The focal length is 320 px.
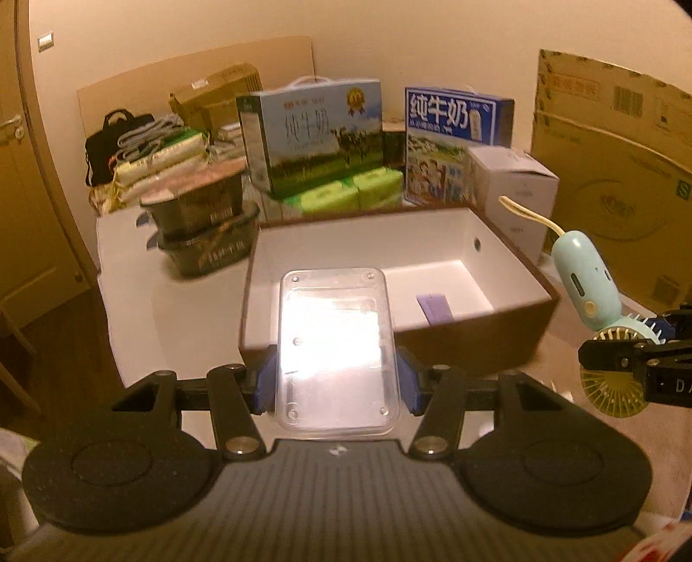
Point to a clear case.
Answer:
[336, 346]

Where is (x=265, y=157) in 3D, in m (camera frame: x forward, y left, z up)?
(0.544, 0.130, 0.209)

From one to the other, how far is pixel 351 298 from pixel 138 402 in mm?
93

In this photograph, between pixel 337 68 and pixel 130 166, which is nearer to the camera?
pixel 130 166

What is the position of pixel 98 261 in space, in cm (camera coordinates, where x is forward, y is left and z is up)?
(137.8, 127.9, 6.6)

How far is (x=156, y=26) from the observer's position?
1.011 m

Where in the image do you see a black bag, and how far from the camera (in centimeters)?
(108, 143), 105.6 centimeters

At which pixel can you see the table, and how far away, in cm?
[173,311], 49.4 cm

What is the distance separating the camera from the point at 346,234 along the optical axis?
1.616 feet

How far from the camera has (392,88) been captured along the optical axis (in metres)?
1.370

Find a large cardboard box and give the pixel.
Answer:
[614,173]

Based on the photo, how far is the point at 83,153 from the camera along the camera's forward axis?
3.573 feet

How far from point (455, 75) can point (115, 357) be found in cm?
142.7

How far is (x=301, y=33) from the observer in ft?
4.907

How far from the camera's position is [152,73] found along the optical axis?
43.59 inches

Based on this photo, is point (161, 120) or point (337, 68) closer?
point (161, 120)

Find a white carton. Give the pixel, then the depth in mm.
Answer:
[515,190], 440 mm

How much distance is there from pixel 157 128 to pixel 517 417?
1179 mm

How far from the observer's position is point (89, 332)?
3.678ft

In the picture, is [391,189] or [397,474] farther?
[391,189]

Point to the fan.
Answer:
(588, 281)

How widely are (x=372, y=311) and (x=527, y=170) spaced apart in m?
0.443

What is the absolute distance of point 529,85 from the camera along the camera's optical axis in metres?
0.847
